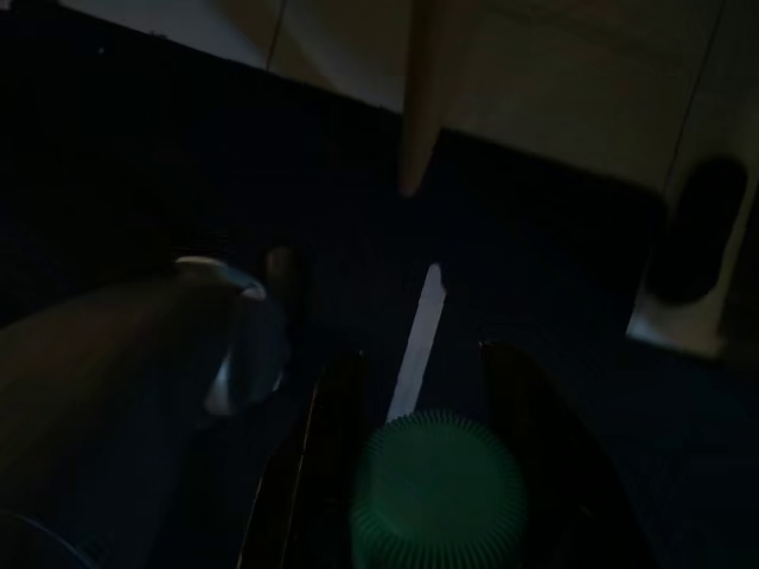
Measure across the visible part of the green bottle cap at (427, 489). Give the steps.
True size ≈ 2.5 cm
Edge pixels: (355, 489), (525, 489)
Size in the image = 525 − 355 = 170 px
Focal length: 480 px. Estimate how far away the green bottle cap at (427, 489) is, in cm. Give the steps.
Distance = focal length × true size ÷ size in the image = 480 × 2.5 ÷ 170 = 7.1 cm
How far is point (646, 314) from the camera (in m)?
0.637
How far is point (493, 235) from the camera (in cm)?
62.5
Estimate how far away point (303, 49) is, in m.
0.600
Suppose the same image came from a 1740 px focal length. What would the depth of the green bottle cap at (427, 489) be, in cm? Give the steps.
Distance = focal length × true size ÷ size in the image = 1740 × 2.5 ÷ 170 = 25.6 cm
